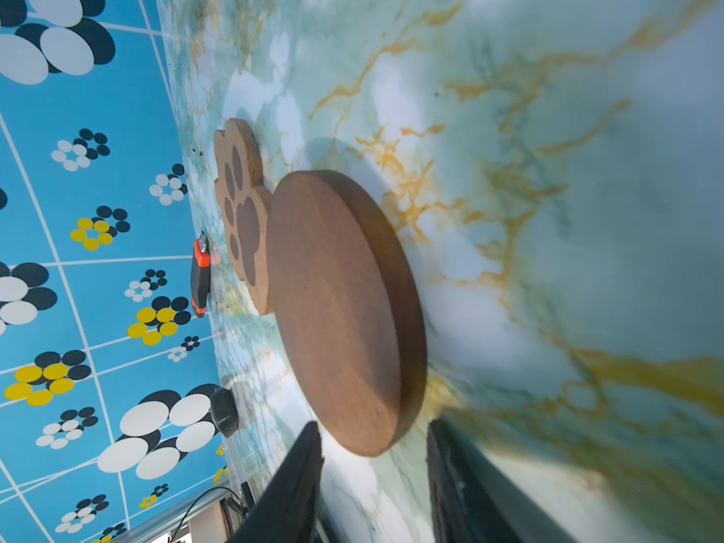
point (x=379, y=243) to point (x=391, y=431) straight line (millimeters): 56
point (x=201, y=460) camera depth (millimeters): 759
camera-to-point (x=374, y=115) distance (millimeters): 89
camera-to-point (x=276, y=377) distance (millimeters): 248
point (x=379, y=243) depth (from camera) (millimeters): 90
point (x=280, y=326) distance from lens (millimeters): 170
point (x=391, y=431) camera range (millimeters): 97
